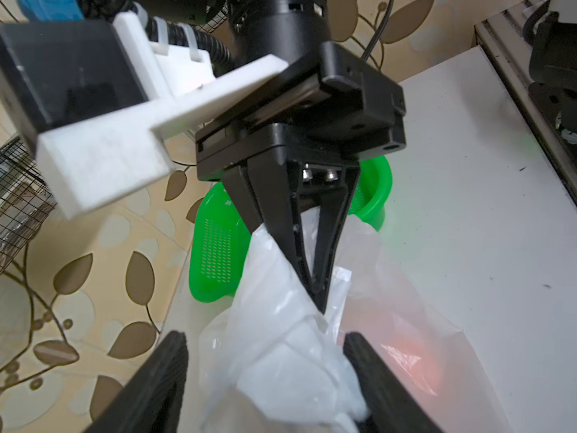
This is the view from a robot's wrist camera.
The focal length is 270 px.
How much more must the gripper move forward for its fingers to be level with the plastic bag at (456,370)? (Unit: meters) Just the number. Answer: 0.108
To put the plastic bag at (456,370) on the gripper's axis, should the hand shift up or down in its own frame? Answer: down
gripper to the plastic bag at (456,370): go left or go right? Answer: right
